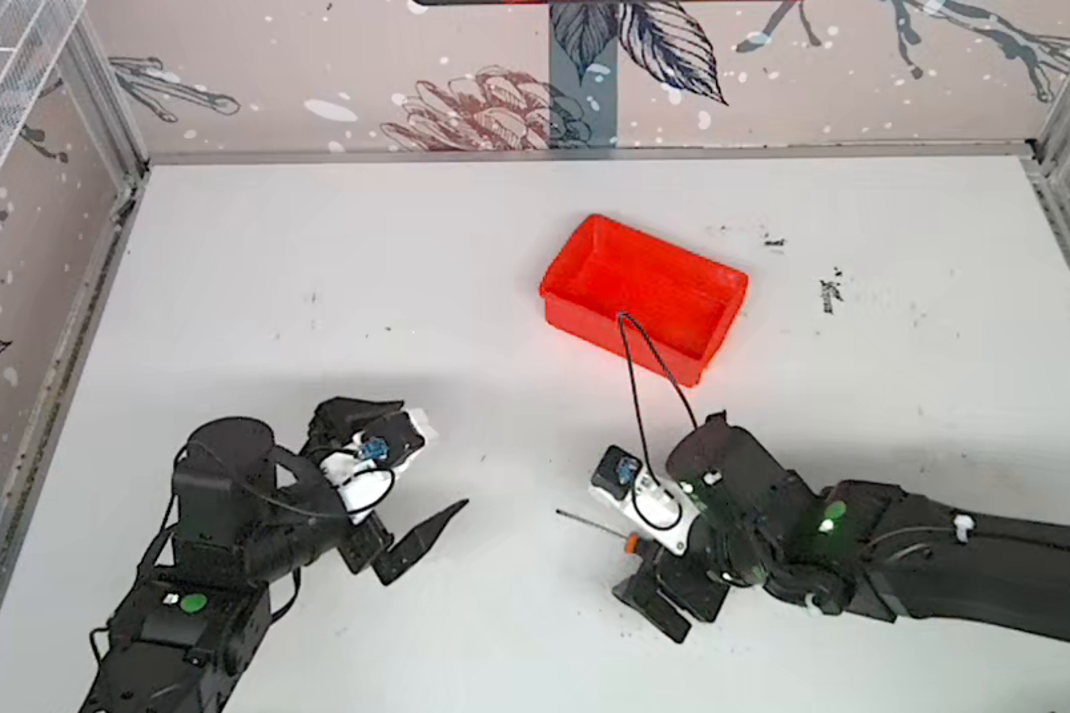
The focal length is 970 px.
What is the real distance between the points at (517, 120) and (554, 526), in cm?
53.3
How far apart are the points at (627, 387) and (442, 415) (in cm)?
29.1
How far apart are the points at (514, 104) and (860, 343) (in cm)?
50.6
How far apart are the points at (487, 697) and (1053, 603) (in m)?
0.502
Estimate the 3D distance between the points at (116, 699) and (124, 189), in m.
0.858
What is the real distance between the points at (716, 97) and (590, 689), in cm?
71.4
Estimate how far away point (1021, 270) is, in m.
1.116
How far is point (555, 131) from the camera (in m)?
1.256
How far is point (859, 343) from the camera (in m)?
1.064
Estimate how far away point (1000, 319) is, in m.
1.073
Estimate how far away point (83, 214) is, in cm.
118.8
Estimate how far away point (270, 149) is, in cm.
127.5
